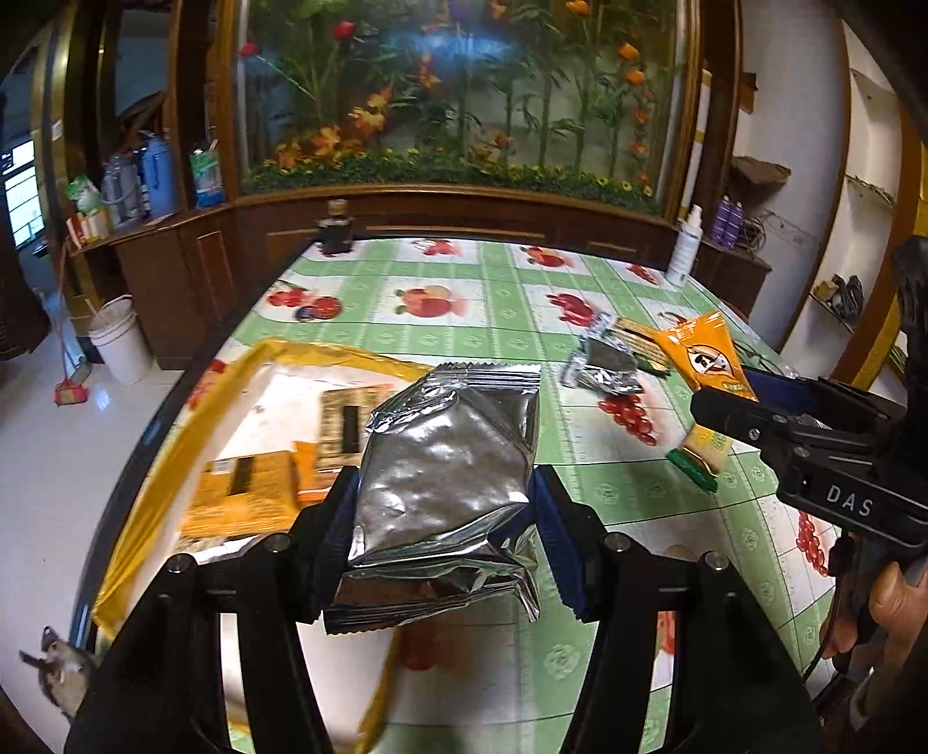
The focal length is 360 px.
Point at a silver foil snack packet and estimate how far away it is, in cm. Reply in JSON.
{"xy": [442, 535], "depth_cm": 9.4}
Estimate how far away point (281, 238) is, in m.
1.213
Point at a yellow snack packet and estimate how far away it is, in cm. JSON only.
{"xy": [700, 349], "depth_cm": 16.5}
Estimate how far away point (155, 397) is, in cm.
126.8
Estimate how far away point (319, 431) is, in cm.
24.5
